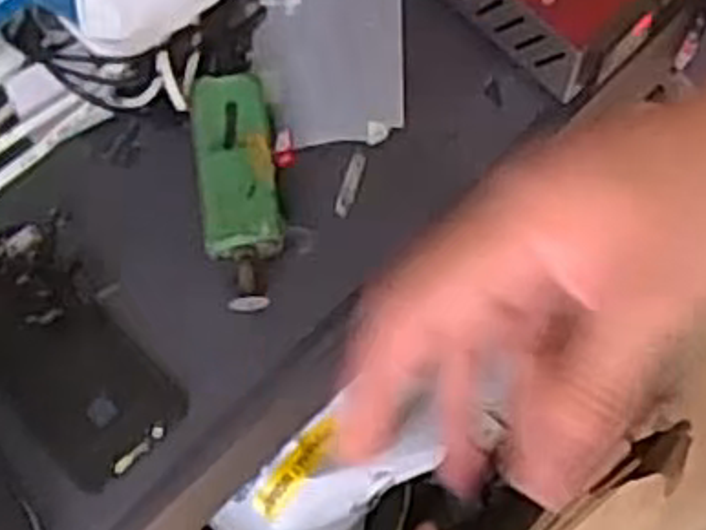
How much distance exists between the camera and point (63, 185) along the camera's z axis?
691mm

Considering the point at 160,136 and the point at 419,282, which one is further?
the point at 160,136

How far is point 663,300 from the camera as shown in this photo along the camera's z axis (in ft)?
1.14

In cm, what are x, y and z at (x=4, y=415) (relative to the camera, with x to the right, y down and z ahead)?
(-18.2, 7.9, 63.9)

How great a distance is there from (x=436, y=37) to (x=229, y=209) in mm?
162

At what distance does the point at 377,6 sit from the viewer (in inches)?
28.15

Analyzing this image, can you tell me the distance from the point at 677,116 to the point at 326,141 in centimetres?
33.3

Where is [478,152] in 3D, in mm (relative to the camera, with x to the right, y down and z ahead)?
(71, -64, 684)

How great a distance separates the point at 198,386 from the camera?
25.54 inches

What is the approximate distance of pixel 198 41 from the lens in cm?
67.1

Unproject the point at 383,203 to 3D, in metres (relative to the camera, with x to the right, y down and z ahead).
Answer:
(0.017, -0.034, 0.680)

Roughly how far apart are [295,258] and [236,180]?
2.23 inches

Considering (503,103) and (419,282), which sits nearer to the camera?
(419,282)

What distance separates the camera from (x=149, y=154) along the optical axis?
0.70 meters

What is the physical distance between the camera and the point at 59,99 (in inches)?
26.07

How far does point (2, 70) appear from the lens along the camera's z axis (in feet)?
2.25

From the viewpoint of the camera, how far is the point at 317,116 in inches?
27.04

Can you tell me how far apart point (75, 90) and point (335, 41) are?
150 millimetres

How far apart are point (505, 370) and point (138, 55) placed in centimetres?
32.5

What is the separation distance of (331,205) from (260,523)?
51.3 cm
